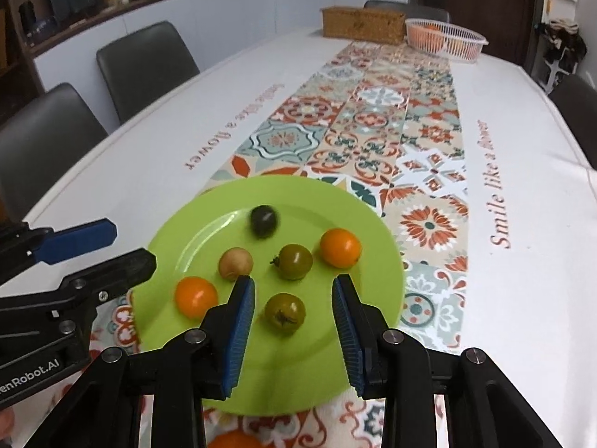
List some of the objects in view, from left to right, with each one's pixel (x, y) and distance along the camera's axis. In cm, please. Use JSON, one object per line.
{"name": "dark gray chair", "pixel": [138, 68], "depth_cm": 82.0}
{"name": "orange tomato", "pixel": [193, 296], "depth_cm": 19.0}
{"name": "light brown round fruit", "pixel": [235, 262], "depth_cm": 21.2}
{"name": "green tomato", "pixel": [285, 312], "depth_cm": 17.9}
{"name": "green tomato", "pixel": [293, 261], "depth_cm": 21.1}
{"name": "green plate", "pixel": [304, 370], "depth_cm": 16.3}
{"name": "orange tomato", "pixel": [340, 249], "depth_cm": 21.1}
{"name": "brown wicker basket", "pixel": [379, 25], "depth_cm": 70.0}
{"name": "white plastic basket", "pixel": [449, 41], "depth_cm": 58.8}

